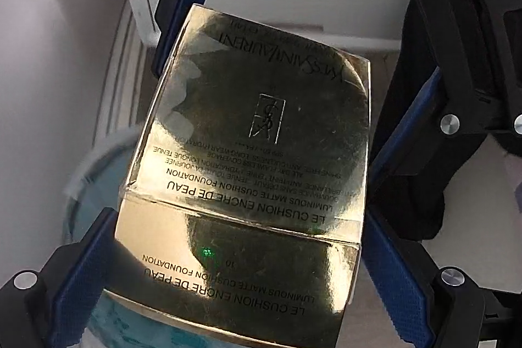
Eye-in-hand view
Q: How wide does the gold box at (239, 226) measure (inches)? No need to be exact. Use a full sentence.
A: The width of the gold box at (239, 226) is 3 inches.
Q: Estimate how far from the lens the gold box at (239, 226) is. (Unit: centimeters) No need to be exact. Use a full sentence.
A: The distance between the lens and the gold box at (239, 226) is 9 centimeters.
